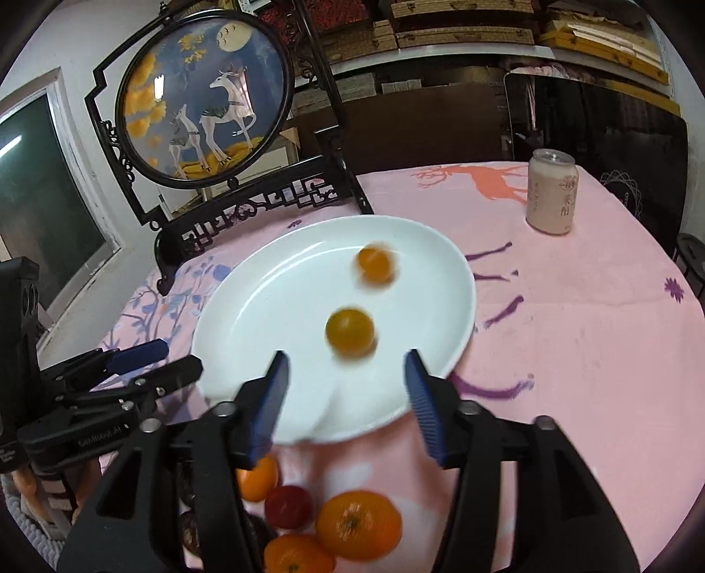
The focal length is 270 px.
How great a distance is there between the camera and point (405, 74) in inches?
32.11

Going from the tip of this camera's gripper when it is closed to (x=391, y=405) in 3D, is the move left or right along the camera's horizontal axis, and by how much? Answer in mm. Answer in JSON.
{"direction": "right", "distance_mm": 25}

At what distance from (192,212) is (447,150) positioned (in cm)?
90.8

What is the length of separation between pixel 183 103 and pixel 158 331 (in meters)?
0.350

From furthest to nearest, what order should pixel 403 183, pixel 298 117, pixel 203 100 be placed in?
pixel 298 117 → pixel 403 183 → pixel 203 100

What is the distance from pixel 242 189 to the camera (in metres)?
0.397

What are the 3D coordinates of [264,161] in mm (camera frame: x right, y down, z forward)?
(-390, -578, 1106)

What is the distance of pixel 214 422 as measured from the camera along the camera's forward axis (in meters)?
0.066

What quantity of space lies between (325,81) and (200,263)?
1.184ft

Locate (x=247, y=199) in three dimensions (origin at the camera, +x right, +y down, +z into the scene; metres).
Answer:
(-0.168, -0.146, 0.410)

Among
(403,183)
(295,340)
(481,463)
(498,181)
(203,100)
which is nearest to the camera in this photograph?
(481,463)

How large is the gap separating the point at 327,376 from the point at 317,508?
101mm

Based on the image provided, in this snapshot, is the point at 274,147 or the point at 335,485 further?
the point at 274,147

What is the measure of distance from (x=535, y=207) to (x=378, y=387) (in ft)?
0.863

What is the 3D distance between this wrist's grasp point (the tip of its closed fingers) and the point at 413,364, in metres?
0.036

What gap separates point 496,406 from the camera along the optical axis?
0.481 ft

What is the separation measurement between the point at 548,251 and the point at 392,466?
257 millimetres

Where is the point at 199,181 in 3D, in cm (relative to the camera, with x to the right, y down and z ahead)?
(-24.0, -17.1, 36.5)

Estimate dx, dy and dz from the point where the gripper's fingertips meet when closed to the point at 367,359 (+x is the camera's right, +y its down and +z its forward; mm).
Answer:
(13, 18, 72)

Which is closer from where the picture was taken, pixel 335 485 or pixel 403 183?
pixel 335 485

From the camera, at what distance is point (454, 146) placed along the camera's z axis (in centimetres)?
88.0

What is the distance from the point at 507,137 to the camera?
770 millimetres

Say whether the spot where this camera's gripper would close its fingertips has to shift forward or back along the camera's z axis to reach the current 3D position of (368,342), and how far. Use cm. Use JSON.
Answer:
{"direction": "forward", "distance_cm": 6.4}

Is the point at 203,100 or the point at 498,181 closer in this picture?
the point at 203,100

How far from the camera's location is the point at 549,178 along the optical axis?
212mm

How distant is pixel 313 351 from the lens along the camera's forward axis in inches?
8.71

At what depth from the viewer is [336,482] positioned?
140 mm
